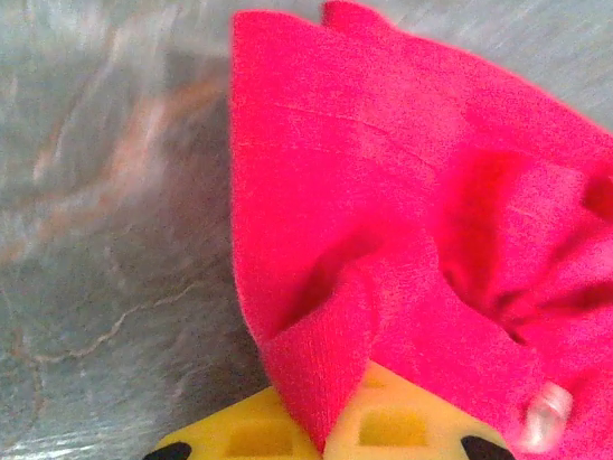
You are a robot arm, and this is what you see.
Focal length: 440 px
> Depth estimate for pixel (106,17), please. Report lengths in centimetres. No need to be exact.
9
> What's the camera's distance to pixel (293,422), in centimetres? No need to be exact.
7
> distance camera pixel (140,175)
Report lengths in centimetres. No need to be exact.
10
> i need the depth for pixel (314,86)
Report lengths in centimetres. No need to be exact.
10
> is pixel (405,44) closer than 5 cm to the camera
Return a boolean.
False
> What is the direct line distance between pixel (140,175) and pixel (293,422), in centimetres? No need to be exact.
6
